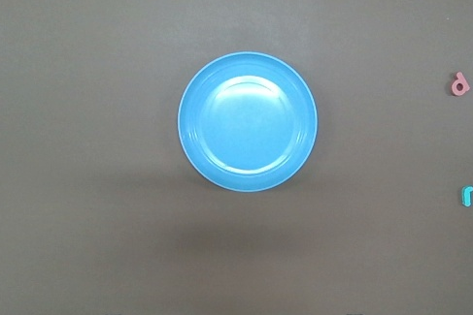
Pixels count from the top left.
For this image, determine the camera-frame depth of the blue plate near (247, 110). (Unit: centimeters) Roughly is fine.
approx. 55 centimeters

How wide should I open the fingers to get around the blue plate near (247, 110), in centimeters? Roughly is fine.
approx. 20 centimeters

